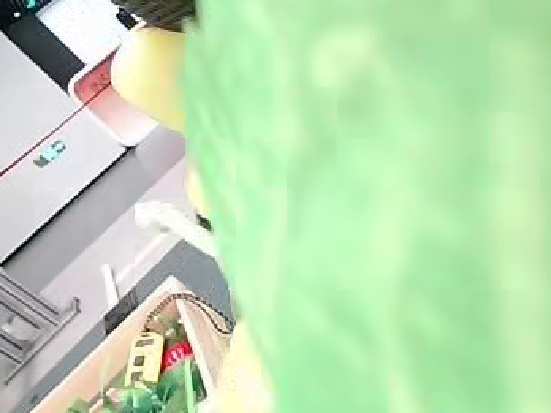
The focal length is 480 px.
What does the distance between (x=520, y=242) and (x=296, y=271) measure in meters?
0.043

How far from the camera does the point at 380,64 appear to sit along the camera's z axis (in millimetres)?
76

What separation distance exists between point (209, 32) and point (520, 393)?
0.093 m

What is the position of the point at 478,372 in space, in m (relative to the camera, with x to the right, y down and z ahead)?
(0.027, 0.022, 0.064)

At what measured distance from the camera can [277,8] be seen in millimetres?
92

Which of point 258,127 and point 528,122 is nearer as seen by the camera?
point 528,122

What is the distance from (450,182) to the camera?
0.069 m

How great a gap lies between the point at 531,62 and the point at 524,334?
0.035m

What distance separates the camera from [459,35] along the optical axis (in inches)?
2.56

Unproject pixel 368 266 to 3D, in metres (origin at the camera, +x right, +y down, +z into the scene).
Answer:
(0.015, 0.010, 0.078)

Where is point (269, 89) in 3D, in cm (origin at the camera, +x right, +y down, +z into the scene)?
(-0.1, -2.4, 9.8)

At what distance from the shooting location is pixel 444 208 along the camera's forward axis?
69 millimetres

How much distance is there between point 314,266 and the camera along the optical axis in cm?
8.9

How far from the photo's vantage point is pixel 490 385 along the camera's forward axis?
0.063 m

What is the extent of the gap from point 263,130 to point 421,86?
4.0cm

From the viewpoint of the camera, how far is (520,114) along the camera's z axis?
6.0cm

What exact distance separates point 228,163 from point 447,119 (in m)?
0.061

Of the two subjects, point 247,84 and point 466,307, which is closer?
point 466,307

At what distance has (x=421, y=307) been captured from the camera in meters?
0.070

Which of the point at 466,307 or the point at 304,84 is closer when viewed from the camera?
the point at 466,307

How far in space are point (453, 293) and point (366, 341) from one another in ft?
0.055
